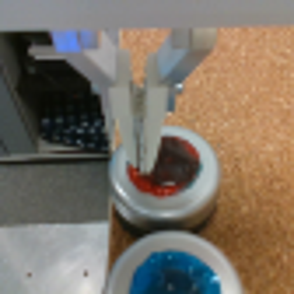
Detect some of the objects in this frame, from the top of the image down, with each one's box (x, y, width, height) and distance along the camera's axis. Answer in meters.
- silver container with red: [108, 126, 112, 105]; 0.208 m
- white bowl with blue: [105, 231, 140, 63]; 0.177 m

